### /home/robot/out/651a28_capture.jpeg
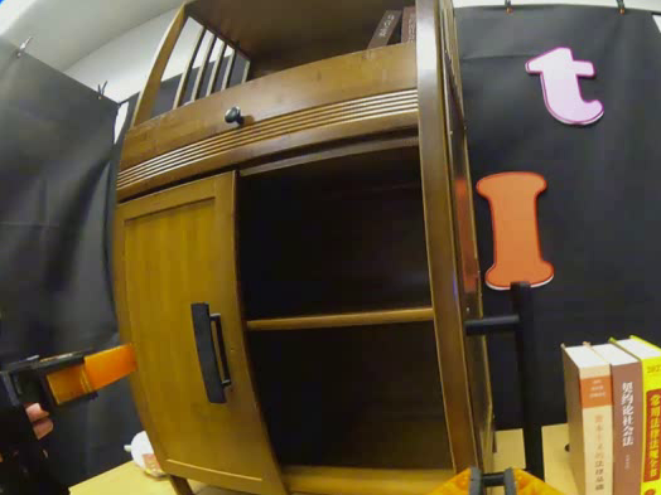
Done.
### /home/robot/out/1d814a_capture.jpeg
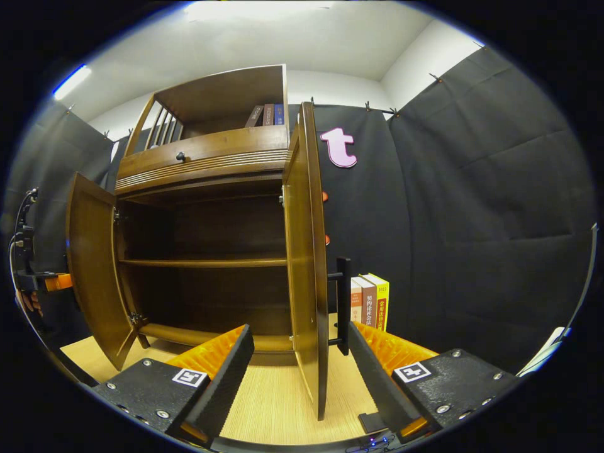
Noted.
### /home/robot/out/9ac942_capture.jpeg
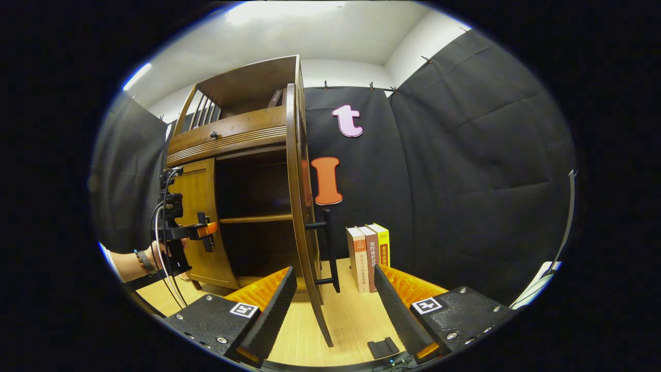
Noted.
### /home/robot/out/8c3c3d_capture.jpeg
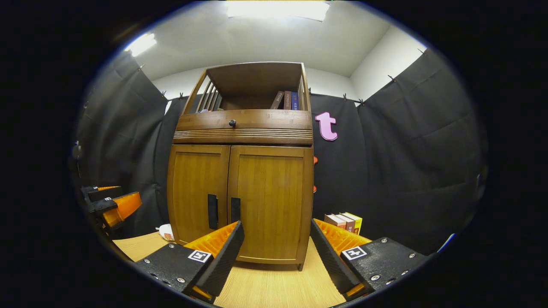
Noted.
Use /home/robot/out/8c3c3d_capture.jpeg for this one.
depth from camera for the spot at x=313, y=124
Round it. 112 cm
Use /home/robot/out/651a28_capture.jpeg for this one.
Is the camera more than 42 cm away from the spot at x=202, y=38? yes
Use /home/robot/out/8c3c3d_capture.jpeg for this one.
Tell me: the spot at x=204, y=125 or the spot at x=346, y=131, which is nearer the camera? the spot at x=204, y=125
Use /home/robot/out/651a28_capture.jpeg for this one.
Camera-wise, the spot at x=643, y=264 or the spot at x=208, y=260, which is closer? the spot at x=208, y=260
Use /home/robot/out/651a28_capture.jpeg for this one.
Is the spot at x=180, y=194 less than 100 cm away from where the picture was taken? yes
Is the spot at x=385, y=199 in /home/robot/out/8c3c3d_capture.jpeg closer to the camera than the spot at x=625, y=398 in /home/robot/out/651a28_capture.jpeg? no
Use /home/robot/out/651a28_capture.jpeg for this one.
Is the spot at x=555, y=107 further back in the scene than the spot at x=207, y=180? yes
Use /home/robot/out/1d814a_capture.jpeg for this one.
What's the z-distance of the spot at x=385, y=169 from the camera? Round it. 111 cm
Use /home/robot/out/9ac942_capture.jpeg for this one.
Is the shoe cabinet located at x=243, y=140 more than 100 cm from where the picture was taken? no
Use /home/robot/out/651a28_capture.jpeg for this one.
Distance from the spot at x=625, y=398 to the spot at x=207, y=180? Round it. 68 cm
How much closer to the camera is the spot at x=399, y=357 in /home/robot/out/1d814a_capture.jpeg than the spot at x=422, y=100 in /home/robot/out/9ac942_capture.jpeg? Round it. 78 cm
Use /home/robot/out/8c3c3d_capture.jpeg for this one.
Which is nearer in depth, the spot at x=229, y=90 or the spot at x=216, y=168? the spot at x=216, y=168
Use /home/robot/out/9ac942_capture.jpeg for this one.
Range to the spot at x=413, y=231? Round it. 106 cm
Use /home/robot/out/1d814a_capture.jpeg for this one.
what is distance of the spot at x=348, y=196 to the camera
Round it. 107 cm
